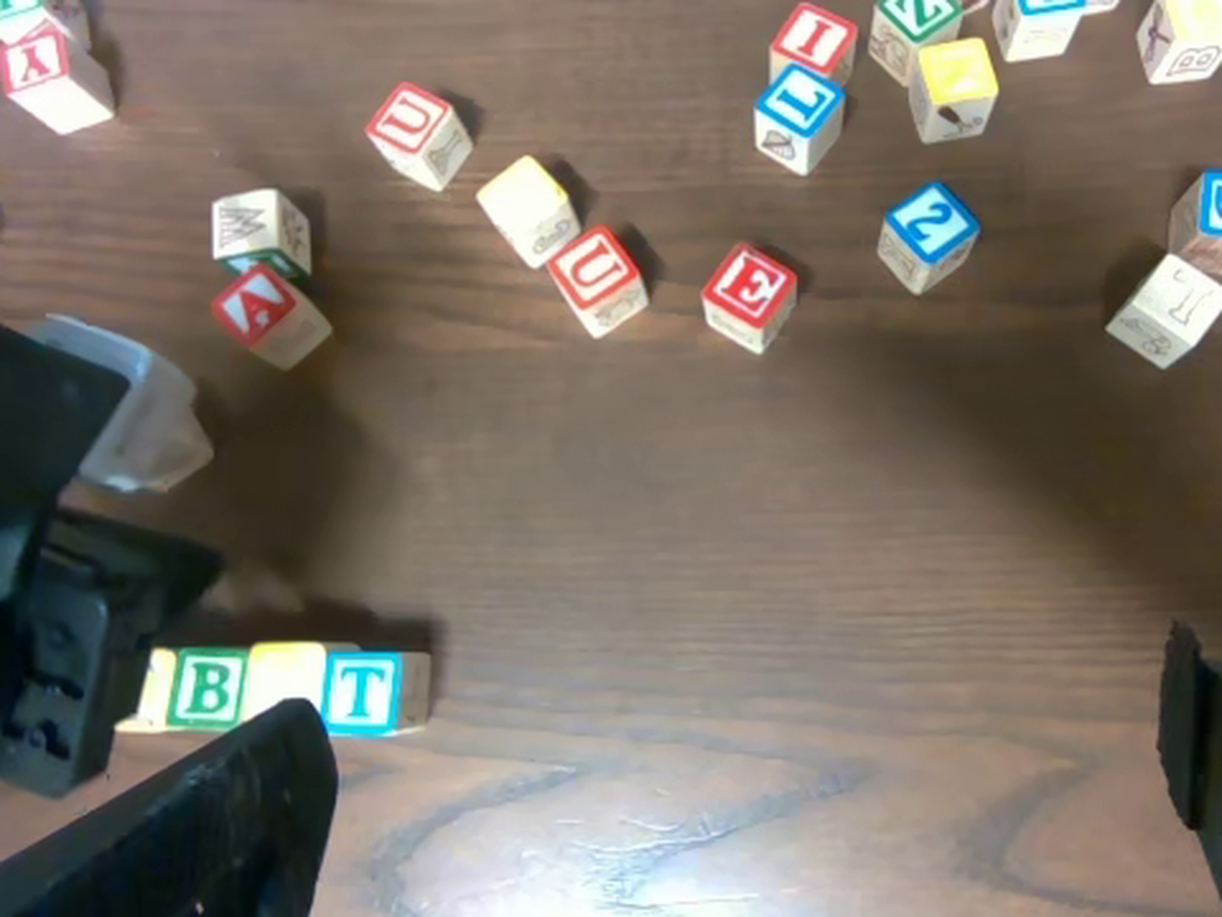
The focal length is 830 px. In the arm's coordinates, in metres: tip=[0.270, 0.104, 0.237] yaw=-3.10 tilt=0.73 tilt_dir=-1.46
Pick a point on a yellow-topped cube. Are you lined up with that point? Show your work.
Yellow-topped cube: pixel (950, 87)
Going straight down, the gripper lands at: (768, 722)
Gap right in the image ≈ 0.081 m
Gap up in the image ≈ 0.268 m
Image right, in the arm's axes = (cos(yaw), sin(yaw)) = (cos(-3.10), sin(-3.10)) = (-0.999, -0.042)
Image up, in the arm's axes = (-sin(yaw), cos(yaw)) = (0.042, -0.999)
Move = gap right × image right + gap up × image up = 0.081 × (-0.999, -0.042) + 0.268 × (0.042, -0.999) = (-0.070, -0.271) m
Goal = tip + move = (0.270, 0.104) + (-0.070, -0.271) = (0.200, -0.167) m
Distance to move = √((-0.070)² + (-0.271)²) = 0.280 m
Lined up (within 0.02 m)? 0.280 ≥ 0.02, so no
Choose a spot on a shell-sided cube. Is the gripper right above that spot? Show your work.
Shell-sided cube: pixel (525, 205)
Going straight down, the gripper lands at: (768, 722)
Gap right in the image ≈ -0.104 m
Gap up in the image ≈ 0.213 m
Image right, in the arm's axes = (cos(yaw), sin(yaw)) = (cos(-3.10), sin(-3.10)) = (-0.999, -0.042)
Image up, in the arm's axes = (-sin(yaw), cos(yaw)) = (0.042, -0.999)
Move = gap right × image right + gap up × image up = -0.104 × (-0.999, -0.042) + 0.213 × (0.042, -0.999) = (0.113, -0.208) m
Goal = tip + move = (0.270, 0.104) + (0.113, -0.208) = (0.383, -0.104) m
Distance to move = √(0.113² + (-0.208)²) = 0.237 m
Lined up (within 0.02 m)? 0.237 ≥ 0.02, so no
